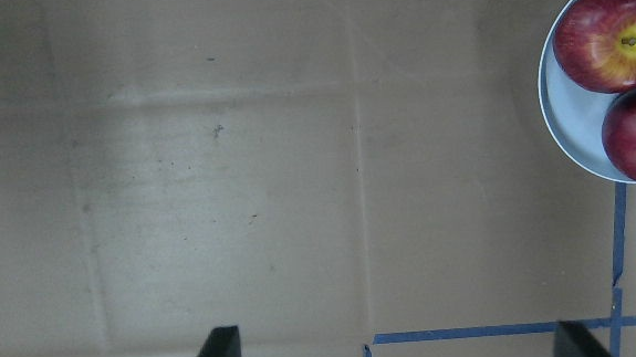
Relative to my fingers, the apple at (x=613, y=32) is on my right.
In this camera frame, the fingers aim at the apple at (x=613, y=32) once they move up.
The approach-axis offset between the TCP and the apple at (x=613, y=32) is 22 centimetres.
